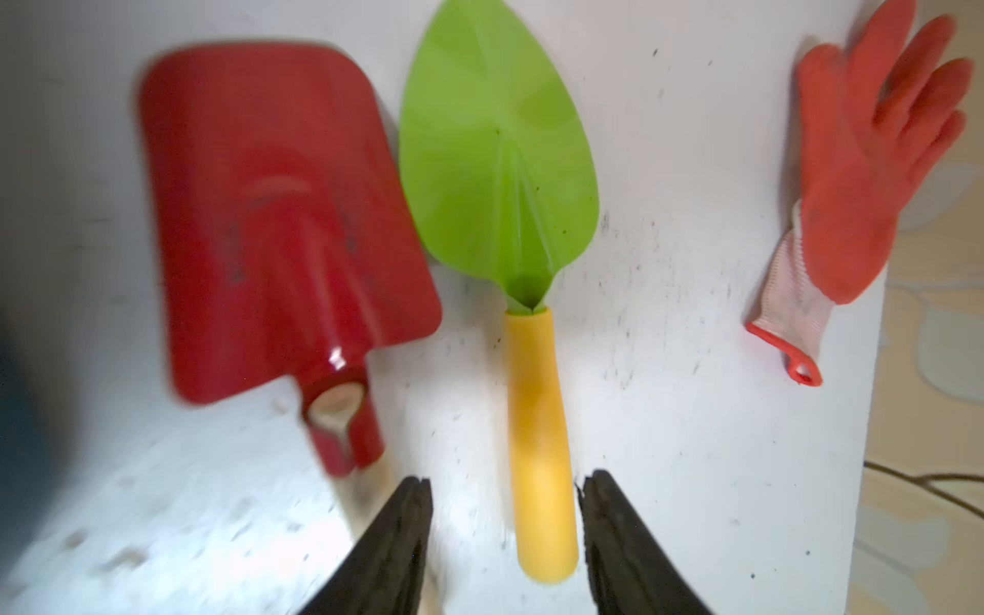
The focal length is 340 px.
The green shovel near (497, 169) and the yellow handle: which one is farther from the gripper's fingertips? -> The green shovel.
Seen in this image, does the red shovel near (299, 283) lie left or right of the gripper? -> Left.
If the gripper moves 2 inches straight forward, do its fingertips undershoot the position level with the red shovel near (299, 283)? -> No.
